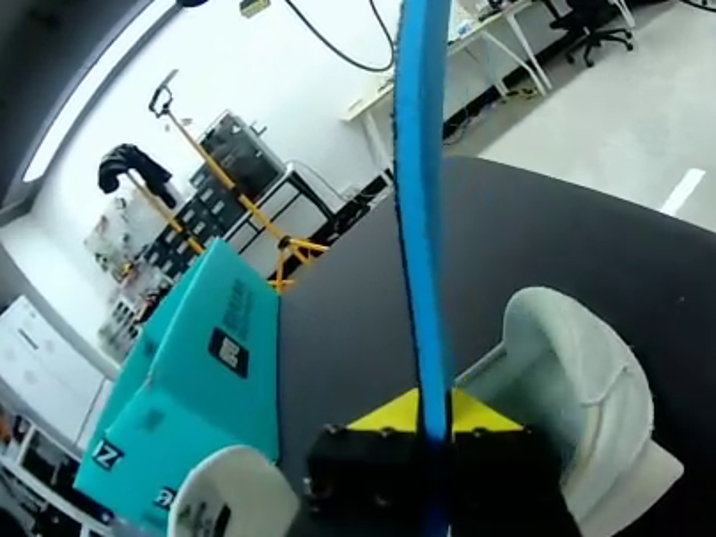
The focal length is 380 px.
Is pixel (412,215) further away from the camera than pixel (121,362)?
no
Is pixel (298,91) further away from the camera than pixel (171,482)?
yes
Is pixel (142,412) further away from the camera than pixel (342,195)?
no
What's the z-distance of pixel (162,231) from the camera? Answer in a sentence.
Along the camera's viewing axis, pixel (162,231) is 2.59 m out.
